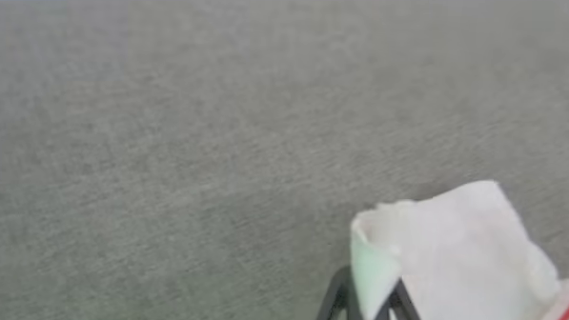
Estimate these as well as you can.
Estimate depth: the spot at pixel x=53, y=77. (in cm) Digits only.
Answer:
20.3
Estimate depth: the spot at pixel x=294, y=62. (in cm) Digits only.
Answer:
23.3
Estimate depth: the spot at pixel x=358, y=133. (in cm) Digits only.
Answer:
21.6
